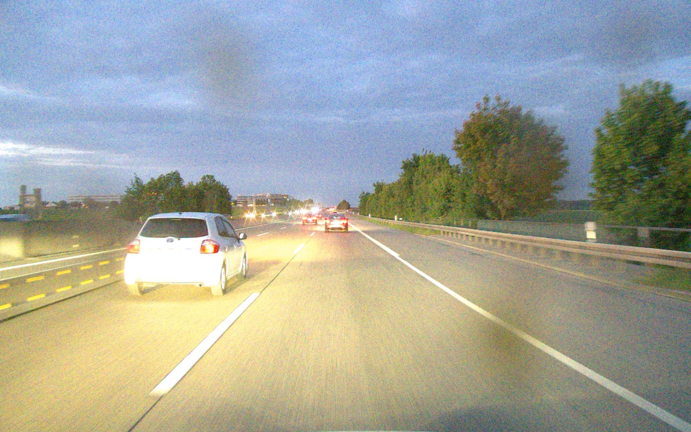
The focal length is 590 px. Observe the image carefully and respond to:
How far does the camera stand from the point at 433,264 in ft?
59.0

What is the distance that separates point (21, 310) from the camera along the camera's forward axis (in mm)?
8705

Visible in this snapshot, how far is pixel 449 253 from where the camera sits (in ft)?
76.9

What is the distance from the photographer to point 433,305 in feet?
33.4

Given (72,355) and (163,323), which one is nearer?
(72,355)

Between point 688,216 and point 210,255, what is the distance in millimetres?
28798

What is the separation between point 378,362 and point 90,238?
804 inches

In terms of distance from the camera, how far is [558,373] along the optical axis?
5.66 meters

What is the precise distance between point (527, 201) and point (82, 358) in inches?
1429

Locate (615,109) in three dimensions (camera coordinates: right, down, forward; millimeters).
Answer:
(15356, -5765, 33484)

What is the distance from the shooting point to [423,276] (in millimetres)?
14459

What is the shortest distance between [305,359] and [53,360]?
2.63 metres

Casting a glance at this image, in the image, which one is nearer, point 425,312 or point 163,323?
point 163,323

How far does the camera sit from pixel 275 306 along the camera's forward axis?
980 centimetres

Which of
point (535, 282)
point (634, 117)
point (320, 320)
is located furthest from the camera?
point (634, 117)

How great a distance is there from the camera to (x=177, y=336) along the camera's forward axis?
7.33m

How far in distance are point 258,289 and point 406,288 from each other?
9.94ft

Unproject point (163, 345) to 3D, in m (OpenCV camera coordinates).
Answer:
(-2.10, 1.42, 6.84)

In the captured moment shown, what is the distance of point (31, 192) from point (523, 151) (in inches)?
2010

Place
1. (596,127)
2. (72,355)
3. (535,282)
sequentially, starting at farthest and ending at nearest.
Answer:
1. (596,127)
2. (535,282)
3. (72,355)

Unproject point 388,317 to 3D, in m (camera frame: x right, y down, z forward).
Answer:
(0.64, 1.43, 8.82)

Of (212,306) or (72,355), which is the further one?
(212,306)

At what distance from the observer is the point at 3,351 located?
672cm
